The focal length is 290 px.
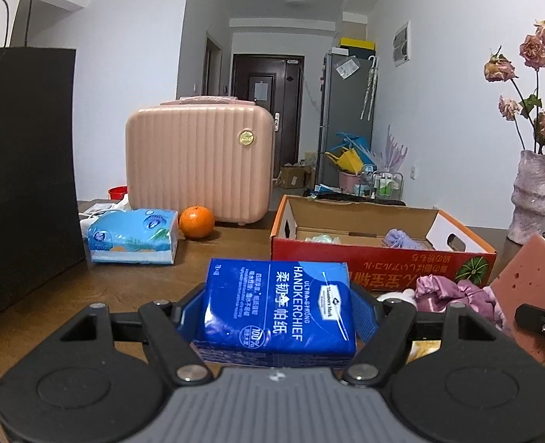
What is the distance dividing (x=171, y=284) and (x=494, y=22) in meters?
1.52

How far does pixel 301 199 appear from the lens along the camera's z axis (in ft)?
1.85

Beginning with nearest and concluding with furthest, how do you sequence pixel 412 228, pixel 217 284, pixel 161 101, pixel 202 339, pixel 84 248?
pixel 202 339 < pixel 217 284 < pixel 84 248 < pixel 412 228 < pixel 161 101

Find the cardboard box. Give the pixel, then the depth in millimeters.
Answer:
[382,263], 348 millimeters

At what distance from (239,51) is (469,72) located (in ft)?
13.42

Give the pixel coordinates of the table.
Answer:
(218, 252)

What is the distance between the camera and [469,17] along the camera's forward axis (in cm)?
94.5

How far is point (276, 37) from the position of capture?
162.24 inches

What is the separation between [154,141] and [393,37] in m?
2.56

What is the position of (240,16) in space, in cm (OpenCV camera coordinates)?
(-52.6, -321.3, 376.1)

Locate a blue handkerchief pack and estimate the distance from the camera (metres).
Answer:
[278,306], 0.127 metres

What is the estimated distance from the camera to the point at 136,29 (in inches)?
89.29

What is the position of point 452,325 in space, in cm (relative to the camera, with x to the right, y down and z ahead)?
(5.8, 3.4, 7.8)

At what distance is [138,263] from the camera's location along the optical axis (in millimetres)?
408

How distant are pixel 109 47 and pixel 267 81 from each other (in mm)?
2732

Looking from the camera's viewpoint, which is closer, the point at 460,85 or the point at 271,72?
the point at 460,85

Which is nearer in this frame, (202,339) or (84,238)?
(202,339)

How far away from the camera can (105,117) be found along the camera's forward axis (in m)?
2.58

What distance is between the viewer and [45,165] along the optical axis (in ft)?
0.99

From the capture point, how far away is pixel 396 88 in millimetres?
2153

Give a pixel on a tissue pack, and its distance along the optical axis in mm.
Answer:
(134, 236), 392 mm
